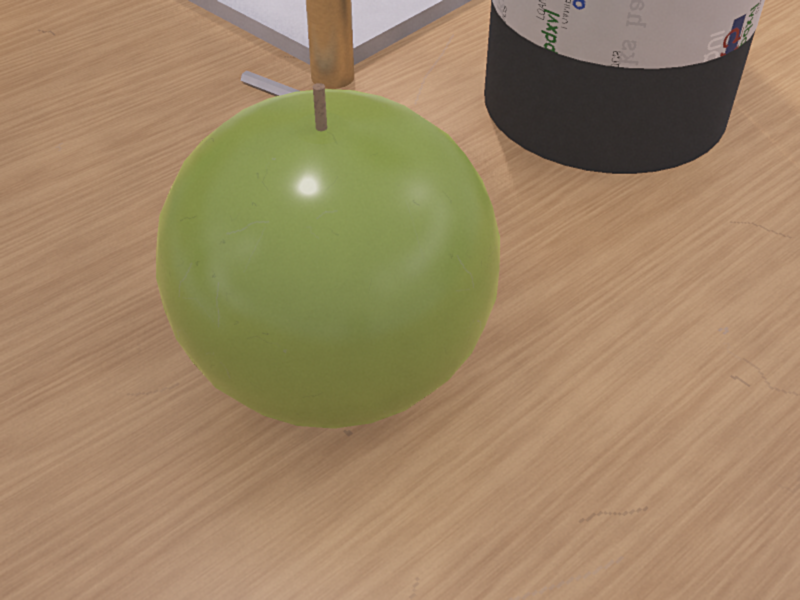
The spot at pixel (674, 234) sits 29.1cm from the camera.
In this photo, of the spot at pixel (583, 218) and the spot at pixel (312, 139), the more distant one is the spot at pixel (583, 218).
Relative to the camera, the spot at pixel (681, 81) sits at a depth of 28.9cm.
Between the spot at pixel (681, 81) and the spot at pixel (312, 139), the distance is 14.3cm.
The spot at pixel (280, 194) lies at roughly 19.0cm from the camera.
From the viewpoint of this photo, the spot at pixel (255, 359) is 19.6cm away.
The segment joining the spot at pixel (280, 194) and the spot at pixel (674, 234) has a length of 14.9cm.
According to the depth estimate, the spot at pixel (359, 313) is 18.9cm from the camera.
